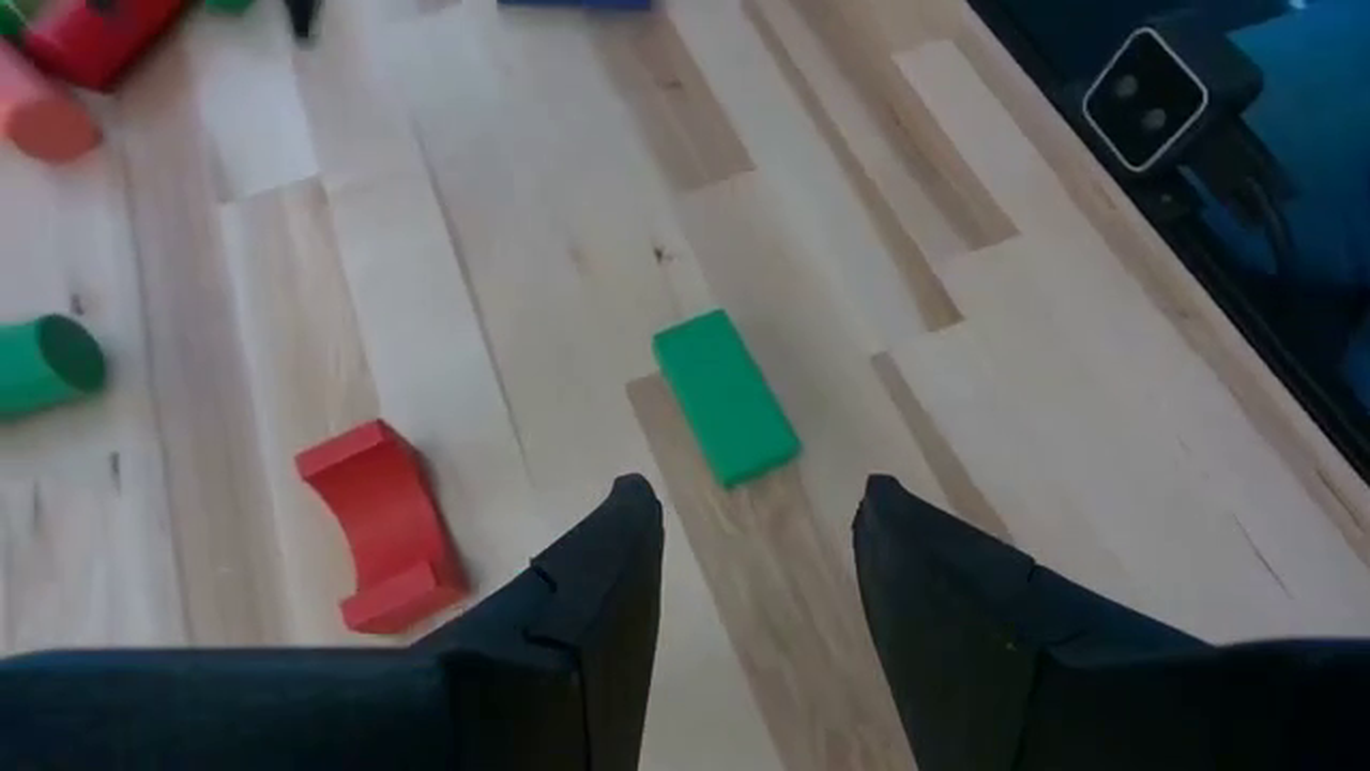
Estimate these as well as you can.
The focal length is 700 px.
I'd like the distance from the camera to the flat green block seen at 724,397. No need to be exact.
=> 24 centimetres
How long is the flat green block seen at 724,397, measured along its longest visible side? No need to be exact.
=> 6 centimetres
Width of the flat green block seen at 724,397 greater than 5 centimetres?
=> No
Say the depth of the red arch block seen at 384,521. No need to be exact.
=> 23 centimetres
